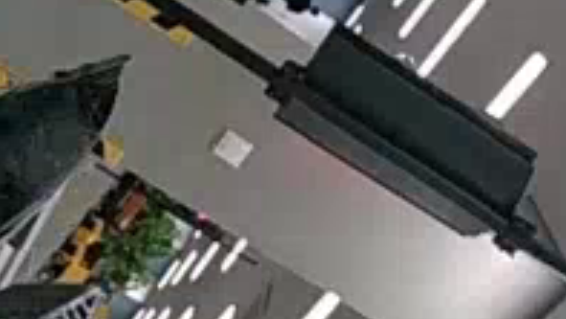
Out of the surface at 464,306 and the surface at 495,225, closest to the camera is the surface at 495,225.
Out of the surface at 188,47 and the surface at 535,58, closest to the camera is the surface at 188,47.
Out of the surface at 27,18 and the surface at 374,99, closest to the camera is the surface at 374,99.
